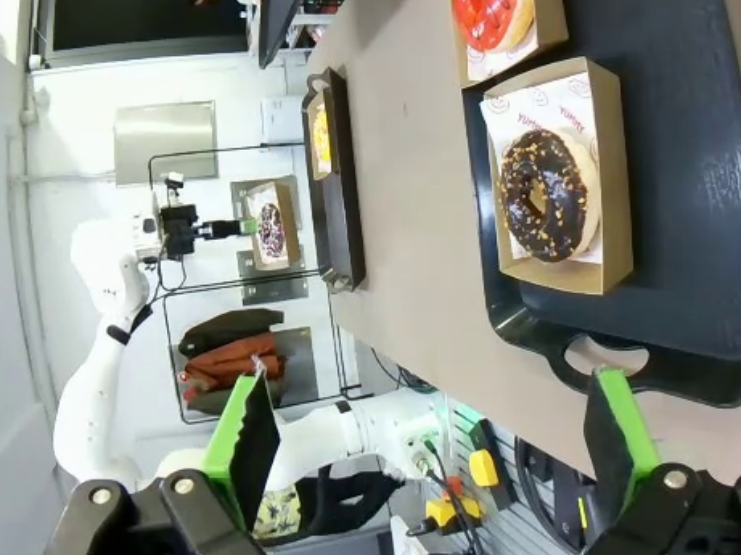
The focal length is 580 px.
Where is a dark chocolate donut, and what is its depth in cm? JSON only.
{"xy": [537, 161], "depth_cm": 38.6}
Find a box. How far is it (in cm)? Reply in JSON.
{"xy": [566, 275], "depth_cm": 39.0}
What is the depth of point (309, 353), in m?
4.42
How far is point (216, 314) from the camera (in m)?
4.17
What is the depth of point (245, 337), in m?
4.15
